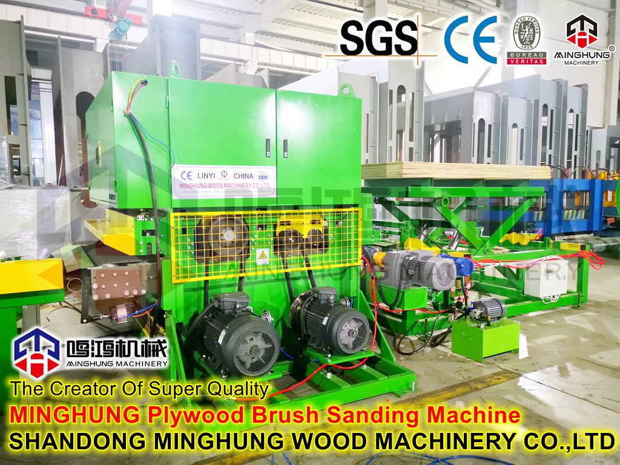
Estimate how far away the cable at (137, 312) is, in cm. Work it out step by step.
Endpoints: (121, 318), (157, 306)
Actual size ≈ 27.3 cm
Size in pixels = sqrt((157 - 121)^2 + (318 - 306)^2) = 38 px
Focal length ≈ 480 px
Depth = focal length * actual size / size in pixels = 480 * 27.3 / 38 = 344.8 cm
